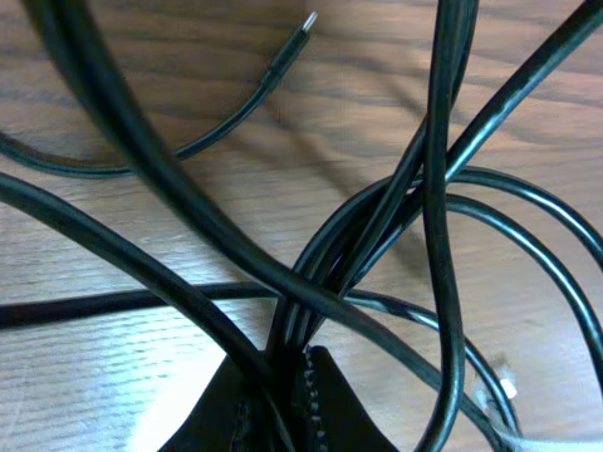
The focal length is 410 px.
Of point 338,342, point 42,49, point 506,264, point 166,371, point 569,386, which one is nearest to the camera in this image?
point 42,49

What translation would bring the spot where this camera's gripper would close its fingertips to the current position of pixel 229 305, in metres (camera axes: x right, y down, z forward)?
(-0.024, -0.001, 0.073)

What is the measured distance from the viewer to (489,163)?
19.7cm

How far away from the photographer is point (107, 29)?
0.139 meters

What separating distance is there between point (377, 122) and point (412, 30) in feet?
0.137

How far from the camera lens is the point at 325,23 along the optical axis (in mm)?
163

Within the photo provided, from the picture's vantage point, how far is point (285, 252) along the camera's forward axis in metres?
0.172

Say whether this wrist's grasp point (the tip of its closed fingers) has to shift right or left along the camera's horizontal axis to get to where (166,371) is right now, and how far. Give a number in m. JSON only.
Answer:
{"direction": "left", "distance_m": 0.049}

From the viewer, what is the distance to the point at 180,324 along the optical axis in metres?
0.162

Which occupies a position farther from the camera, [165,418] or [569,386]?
[569,386]

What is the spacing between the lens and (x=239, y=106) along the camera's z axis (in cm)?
15.7

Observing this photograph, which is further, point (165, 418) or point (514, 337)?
point (514, 337)

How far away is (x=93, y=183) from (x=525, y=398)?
0.789 feet

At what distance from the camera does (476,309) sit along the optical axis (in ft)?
0.680

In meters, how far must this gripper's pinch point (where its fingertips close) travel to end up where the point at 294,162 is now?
0.094

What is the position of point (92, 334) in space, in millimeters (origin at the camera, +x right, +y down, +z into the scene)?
(-80, 42, 152)

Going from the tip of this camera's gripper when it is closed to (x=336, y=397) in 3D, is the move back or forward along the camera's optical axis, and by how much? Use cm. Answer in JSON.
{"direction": "back", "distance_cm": 2.5}

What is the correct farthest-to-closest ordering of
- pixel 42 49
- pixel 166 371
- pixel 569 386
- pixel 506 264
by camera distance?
1. pixel 569 386
2. pixel 506 264
3. pixel 166 371
4. pixel 42 49

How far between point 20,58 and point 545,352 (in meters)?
0.276

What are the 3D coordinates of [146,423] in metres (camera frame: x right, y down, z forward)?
(-0.064, 0.081, 0.163)

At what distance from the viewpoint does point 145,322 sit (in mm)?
158

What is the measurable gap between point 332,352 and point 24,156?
14.6 centimetres

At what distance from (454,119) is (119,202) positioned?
0.486 ft

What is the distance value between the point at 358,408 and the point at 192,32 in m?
0.139

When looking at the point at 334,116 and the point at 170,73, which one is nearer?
the point at 170,73

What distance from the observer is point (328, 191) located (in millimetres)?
174

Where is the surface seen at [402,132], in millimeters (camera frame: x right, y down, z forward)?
(44, -41, 181)
